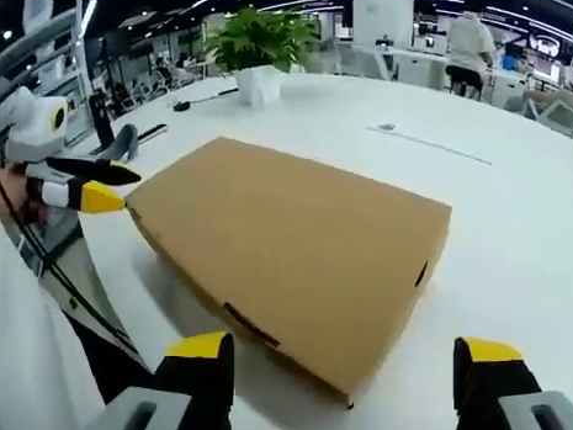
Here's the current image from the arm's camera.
How far does the potted plant @ column 259, row 46 lie from the point of view of this shot? Roughly is fine.
Answer:
640 millimetres.
Pixel column 207, row 269 or pixel column 166, row 317, farther from camera?
Answer:
Pixel column 166, row 317.
Which has the lower depth value, pixel column 152, row 41 or the box @ column 290, row 249?
Answer:
The box @ column 290, row 249.
What is the distance between the camera and pixel column 265, row 271? Roughly is fine.
Answer:
157 millimetres.
i need the depth for pixel column 532, row 334
Roughly is fine.
Answer:
142 millimetres.
So which is further, pixel column 211, row 115 or pixel column 255, row 219?
Answer:
Pixel column 211, row 115.
